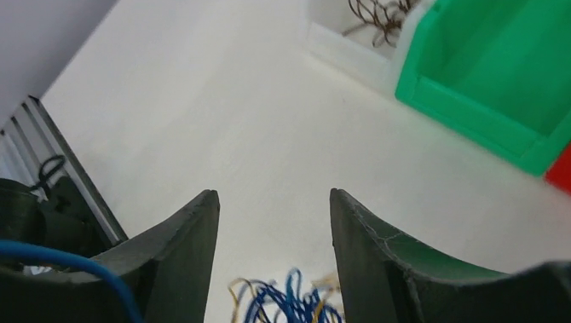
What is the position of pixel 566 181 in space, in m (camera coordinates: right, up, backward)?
(0.180, -0.012, -0.240)

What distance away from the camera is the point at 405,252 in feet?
0.28

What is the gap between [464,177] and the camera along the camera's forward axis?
296 millimetres

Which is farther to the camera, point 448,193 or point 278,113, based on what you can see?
point 278,113

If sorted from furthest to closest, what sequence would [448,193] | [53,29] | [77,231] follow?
[53,29], [77,231], [448,193]

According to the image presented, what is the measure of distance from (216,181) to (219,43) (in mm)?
181

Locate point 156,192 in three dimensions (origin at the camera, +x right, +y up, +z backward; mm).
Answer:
(-150, -35, -425)

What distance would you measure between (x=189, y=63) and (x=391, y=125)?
272mm

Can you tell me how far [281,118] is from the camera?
15.12 inches

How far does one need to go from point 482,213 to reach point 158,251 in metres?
0.27

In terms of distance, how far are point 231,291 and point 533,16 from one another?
0.36 m

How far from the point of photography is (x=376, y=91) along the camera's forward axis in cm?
35.0

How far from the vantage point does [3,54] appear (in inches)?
21.73

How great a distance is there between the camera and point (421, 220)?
0.30 m

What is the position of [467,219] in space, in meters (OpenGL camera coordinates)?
(0.140, -0.044, -0.287)

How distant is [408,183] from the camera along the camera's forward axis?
12.33 inches

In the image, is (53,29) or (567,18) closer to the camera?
(567,18)

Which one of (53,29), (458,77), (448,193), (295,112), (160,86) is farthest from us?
(53,29)

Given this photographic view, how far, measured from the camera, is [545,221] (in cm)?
26.7

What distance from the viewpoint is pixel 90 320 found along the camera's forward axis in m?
0.05

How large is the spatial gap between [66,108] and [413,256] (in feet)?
1.97

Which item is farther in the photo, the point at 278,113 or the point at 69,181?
the point at 69,181

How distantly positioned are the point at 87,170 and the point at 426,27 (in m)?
0.45
